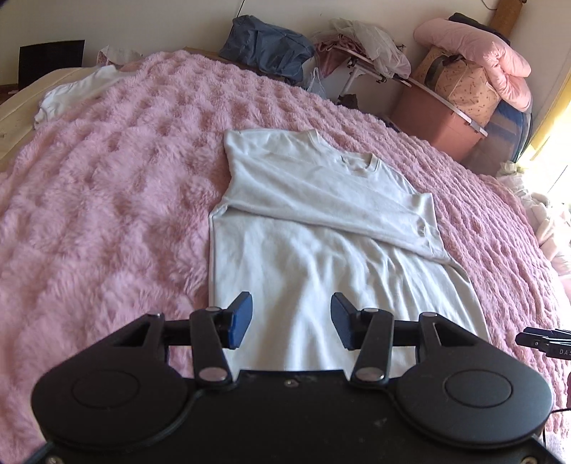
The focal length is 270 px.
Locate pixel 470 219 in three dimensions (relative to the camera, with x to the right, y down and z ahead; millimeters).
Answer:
(562, -40, 670)

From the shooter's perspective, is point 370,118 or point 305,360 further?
point 370,118

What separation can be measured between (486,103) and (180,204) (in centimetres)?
171.7

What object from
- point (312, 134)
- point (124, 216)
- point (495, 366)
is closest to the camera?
point (495, 366)

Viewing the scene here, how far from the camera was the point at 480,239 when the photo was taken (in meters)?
0.616

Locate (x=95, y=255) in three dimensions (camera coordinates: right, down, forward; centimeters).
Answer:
(-19.9, 2.5, 22.6)

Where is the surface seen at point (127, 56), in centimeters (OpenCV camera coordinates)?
(-104.6, -114.2, 123.5)

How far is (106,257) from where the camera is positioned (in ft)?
0.763

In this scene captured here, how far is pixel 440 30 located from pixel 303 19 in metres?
0.896

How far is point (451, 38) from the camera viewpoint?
1050mm

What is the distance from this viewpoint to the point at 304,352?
245mm

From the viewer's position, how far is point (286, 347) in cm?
24.1

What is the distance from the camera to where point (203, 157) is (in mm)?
404

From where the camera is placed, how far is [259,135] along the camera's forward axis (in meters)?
0.513

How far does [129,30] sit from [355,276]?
78.46 inches

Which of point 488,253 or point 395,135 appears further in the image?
point 395,135

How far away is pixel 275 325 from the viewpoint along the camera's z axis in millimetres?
256

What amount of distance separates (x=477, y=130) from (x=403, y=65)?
61.7 centimetres

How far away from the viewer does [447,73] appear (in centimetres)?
116.2

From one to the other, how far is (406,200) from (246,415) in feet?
2.014

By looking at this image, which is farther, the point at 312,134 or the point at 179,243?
the point at 312,134

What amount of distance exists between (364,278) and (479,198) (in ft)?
3.009

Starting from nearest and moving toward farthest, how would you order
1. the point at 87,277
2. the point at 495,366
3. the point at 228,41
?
the point at 495,366
the point at 87,277
the point at 228,41
